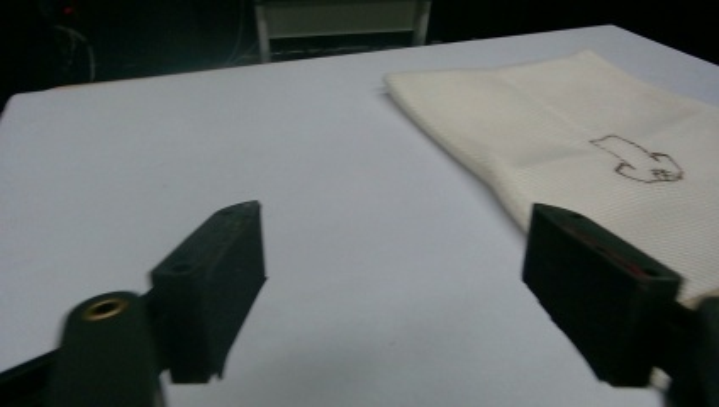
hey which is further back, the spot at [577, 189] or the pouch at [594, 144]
the pouch at [594, 144]
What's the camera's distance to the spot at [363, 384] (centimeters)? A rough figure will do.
about 17 cm
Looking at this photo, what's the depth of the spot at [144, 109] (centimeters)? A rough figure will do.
about 32 cm
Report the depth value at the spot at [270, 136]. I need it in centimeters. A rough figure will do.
about 30 cm
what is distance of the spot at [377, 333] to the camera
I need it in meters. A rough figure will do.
about 0.19 m
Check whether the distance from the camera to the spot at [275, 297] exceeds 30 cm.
no
